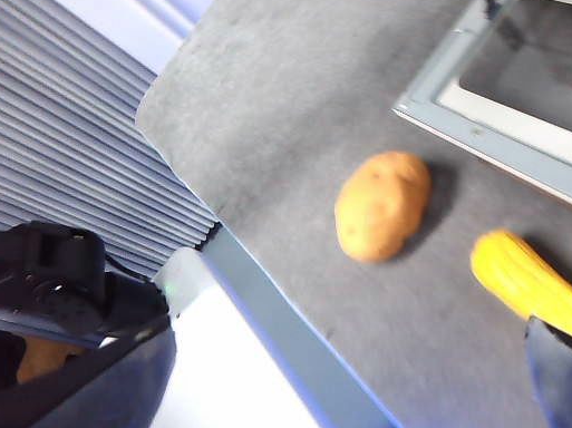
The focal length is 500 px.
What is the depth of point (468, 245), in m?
0.373
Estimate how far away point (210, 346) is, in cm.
49.0
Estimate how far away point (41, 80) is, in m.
1.257
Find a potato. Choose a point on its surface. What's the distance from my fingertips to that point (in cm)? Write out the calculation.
Where the fingertips would meet: pixel (352, 328), depth ≈ 13.4 cm
Potato: pixel (383, 204), depth ≈ 36.9 cm
Forward = object depth − fingertip depth = 36.9 − 13.4 = 23.5 cm
Right of the fingertips ≈ 2.3 cm
Down from the fingertips ≈ -4.6 cm
Total distance = √(forward² + right² + down²) = √(23.5² + 2.3² + (-4.6)²) = 24.1 cm
